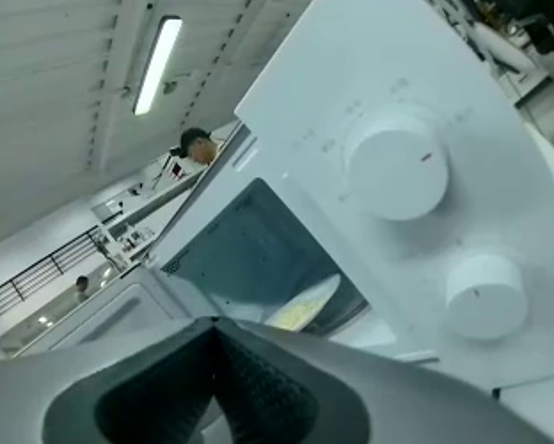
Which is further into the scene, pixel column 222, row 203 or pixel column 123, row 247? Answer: Pixel column 123, row 247
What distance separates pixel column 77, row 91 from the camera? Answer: 1.8 metres
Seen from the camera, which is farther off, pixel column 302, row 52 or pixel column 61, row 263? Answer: Pixel column 61, row 263
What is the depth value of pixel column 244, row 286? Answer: 0.5 metres
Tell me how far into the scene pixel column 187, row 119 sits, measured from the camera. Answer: 3.7 metres
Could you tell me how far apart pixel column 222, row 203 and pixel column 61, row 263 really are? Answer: 5.3 metres
